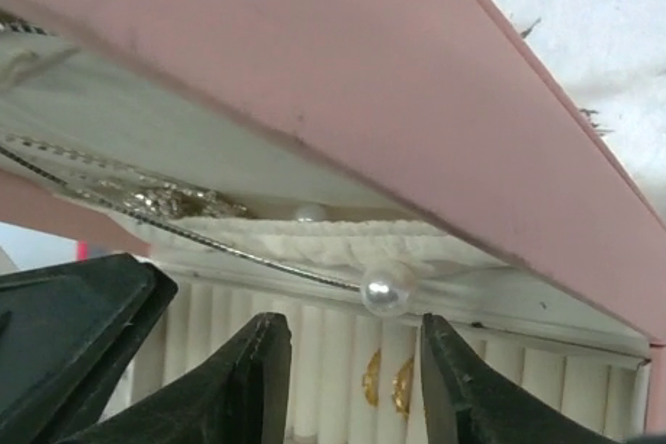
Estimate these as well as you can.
Operator: Give the distance from the end effector fingertips to the lid at x=261, y=55. In centimeters, please. Format: JSON
Robot: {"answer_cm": 8.8}
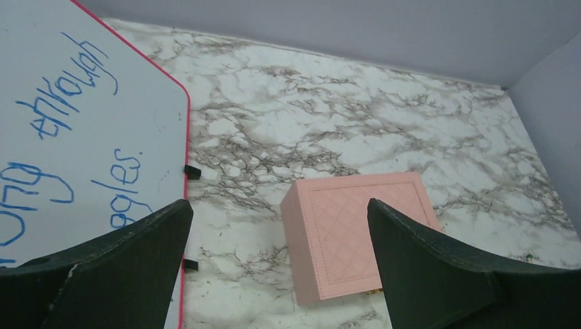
Operator: Give the distance from the end effector fingertips to the pink box at x=323, y=205. In centimeters, please. Format: JSON
Robot: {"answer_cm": 29.7}
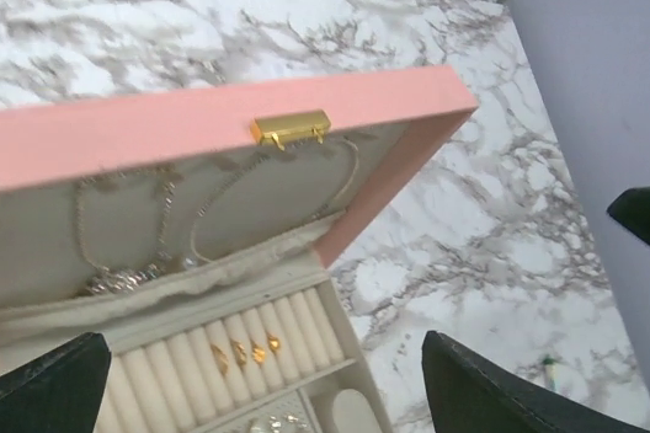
Operator: Give the distance from the end effector fingertips to the gold clasp at x=282, y=129. In centimeters, please. Format: JSON
Robot: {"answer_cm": 8.3}
